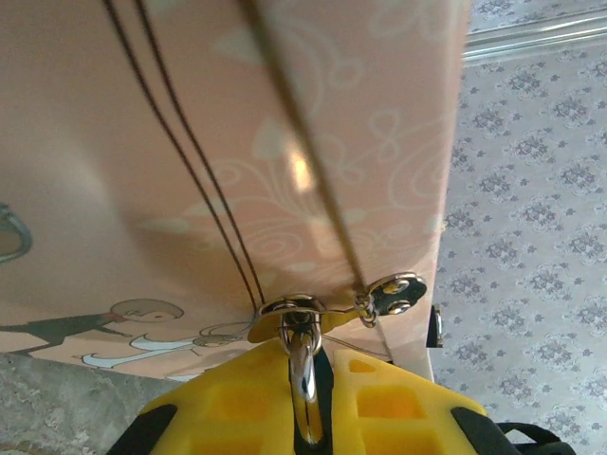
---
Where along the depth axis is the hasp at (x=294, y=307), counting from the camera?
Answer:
7.4 cm
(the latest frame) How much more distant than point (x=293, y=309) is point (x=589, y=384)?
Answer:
52.5 cm
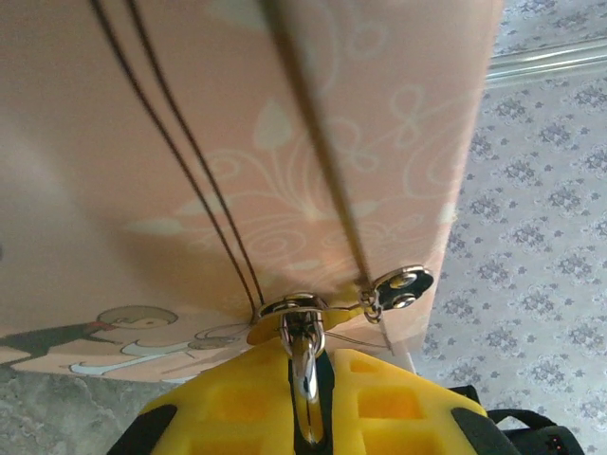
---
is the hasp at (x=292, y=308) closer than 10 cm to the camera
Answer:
yes
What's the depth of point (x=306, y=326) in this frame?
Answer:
7.6 cm
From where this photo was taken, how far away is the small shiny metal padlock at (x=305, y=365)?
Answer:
7.0 cm
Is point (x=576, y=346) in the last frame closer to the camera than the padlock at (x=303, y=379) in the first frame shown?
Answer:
no
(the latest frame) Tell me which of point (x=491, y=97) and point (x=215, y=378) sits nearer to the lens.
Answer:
point (x=215, y=378)
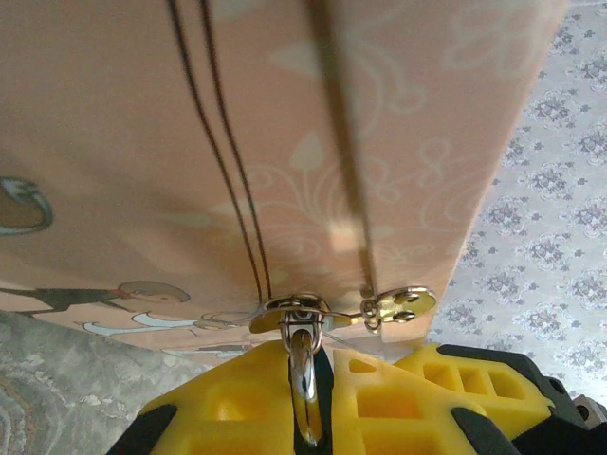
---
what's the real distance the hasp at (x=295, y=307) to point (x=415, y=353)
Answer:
7.8 cm
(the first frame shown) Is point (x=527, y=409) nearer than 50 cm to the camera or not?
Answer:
no
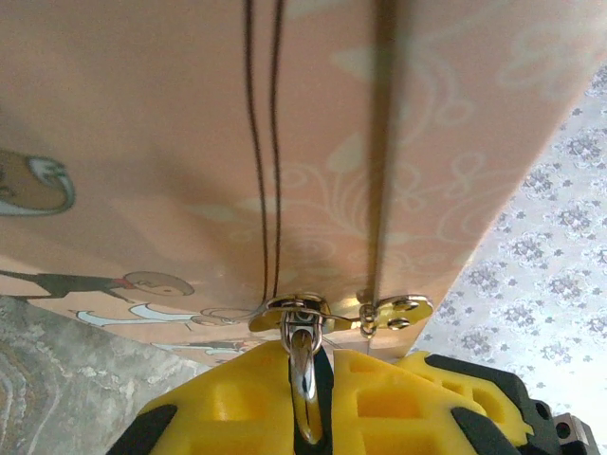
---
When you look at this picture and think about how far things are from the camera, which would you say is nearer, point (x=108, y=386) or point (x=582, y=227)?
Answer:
point (x=108, y=386)
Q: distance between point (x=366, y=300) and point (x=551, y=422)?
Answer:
11.2 cm
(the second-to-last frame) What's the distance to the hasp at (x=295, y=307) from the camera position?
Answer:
7.6 cm
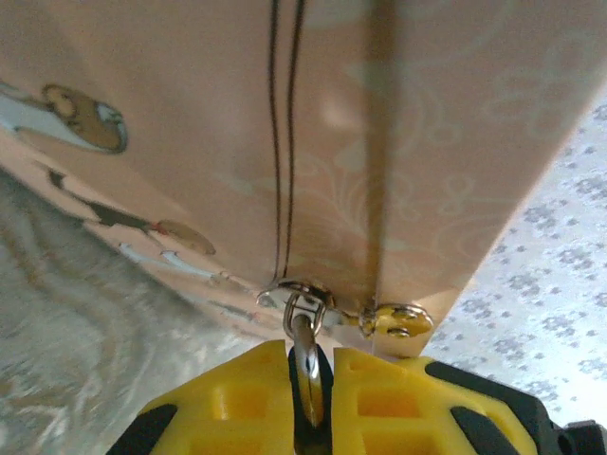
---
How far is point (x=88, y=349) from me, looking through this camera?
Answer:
10.6 cm
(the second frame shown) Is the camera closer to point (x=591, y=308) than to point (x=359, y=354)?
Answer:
no
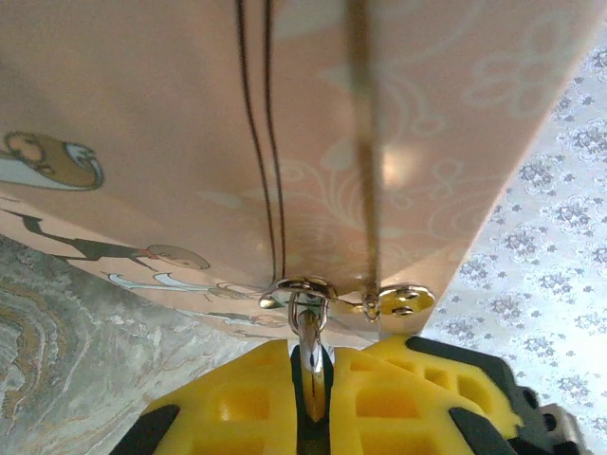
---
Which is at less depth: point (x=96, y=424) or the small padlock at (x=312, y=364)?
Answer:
the small padlock at (x=312, y=364)
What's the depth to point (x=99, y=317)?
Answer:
14.0 cm
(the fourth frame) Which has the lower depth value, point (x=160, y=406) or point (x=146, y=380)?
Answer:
point (x=160, y=406)
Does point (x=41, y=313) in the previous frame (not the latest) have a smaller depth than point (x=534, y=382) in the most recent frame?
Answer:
yes
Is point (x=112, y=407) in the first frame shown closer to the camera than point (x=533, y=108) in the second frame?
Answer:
yes
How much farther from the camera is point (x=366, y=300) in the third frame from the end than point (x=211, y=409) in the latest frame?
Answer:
2.1 cm
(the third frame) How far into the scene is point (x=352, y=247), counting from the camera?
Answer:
6.2 cm
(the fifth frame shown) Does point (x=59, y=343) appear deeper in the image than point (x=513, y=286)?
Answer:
no
